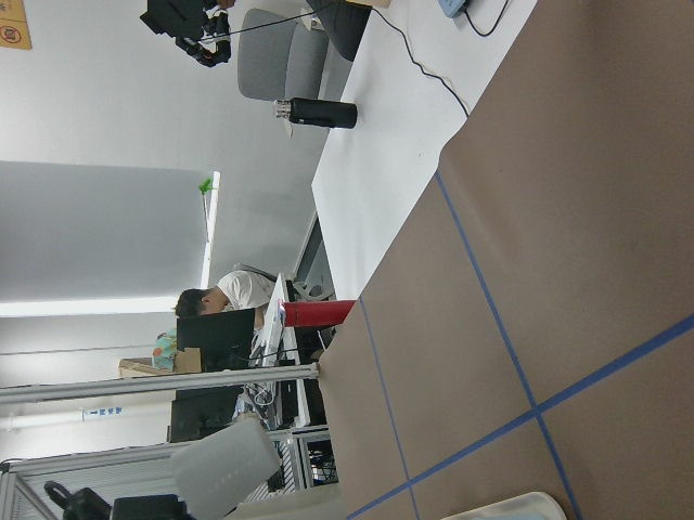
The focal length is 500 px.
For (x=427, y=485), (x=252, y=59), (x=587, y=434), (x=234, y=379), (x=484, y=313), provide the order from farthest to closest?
(x=252, y=59) → (x=234, y=379) → (x=427, y=485) → (x=484, y=313) → (x=587, y=434)

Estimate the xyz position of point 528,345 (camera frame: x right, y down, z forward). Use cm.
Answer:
(22.2, 10.7, 61.9)

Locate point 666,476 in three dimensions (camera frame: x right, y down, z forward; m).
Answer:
(0.288, 0.198, 0.452)

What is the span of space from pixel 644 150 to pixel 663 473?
299 millimetres

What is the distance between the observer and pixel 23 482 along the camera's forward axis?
5.596ft

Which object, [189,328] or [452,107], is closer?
[452,107]

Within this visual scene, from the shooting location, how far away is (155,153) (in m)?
3.049

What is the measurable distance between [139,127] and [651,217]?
291.7cm

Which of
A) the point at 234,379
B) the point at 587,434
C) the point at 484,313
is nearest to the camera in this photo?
the point at 587,434

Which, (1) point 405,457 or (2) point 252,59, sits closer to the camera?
(1) point 405,457

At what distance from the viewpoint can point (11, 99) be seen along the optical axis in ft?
8.377

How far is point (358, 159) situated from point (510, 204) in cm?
79.0

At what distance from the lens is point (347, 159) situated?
1469 millimetres

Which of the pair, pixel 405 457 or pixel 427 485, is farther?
pixel 405 457

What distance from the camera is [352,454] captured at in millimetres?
1180

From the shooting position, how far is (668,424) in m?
0.450

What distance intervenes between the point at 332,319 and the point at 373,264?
0.585ft

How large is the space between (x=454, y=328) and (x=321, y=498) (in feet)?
4.097

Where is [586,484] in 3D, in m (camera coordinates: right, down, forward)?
(0.255, 0.244, 0.537)

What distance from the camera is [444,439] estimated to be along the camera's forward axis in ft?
2.642

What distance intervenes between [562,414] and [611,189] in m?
0.256

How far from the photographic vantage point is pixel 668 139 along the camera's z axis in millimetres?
447

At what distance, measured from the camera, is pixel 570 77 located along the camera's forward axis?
0.551 meters
